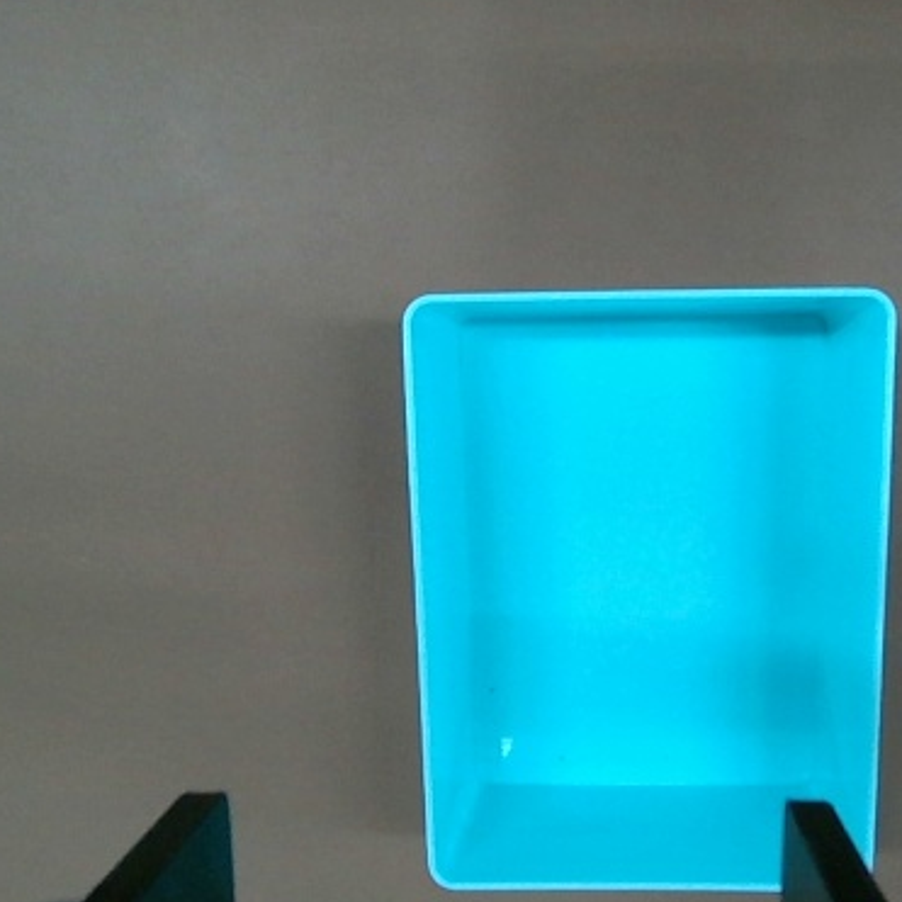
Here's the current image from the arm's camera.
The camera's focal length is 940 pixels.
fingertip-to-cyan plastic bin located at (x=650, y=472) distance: 0.412 m
